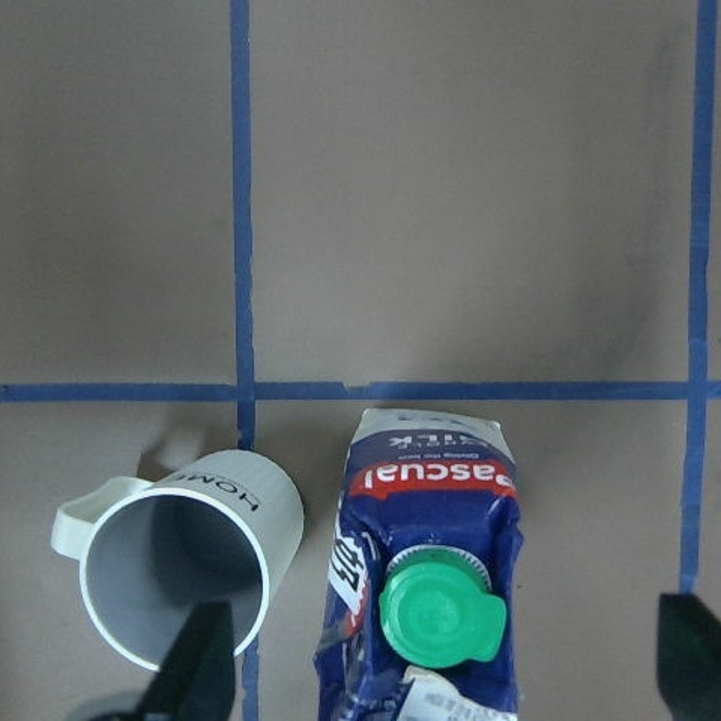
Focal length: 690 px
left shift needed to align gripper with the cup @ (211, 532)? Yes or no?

Yes

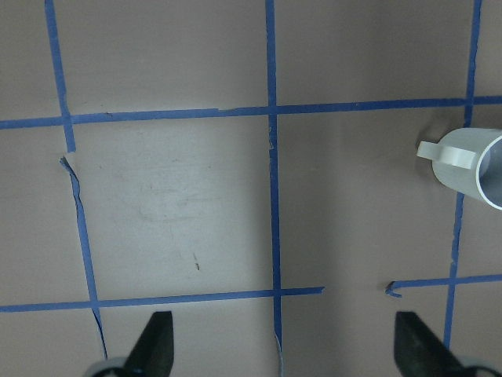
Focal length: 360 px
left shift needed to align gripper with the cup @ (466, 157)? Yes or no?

No

